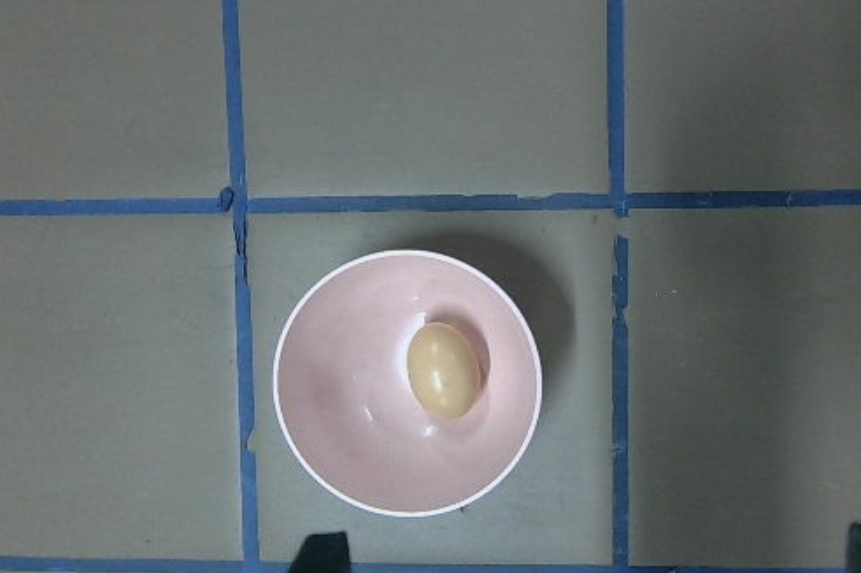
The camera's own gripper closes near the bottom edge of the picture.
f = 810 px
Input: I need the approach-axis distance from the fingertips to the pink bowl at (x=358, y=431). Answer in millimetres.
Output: The forward offset of the pink bowl at (x=358, y=431) from the gripper's fingertips along the gripper's axis is 323 mm.
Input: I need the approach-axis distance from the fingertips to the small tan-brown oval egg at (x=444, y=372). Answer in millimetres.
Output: The forward offset of the small tan-brown oval egg at (x=444, y=372) from the gripper's fingertips along the gripper's axis is 316 mm.
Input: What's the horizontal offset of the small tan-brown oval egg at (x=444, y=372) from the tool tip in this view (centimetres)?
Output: Lining my fingers up with the small tan-brown oval egg at (x=444, y=372) takes a sideways move of 6.5 cm to the left.
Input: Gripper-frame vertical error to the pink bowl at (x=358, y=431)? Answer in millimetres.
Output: The gripper's vertical error to the pink bowl at (x=358, y=431), expressed in its own frame, is 83 mm down.
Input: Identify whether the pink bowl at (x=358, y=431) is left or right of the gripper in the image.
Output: Relative to the end effector, the pink bowl at (x=358, y=431) falls on the left.
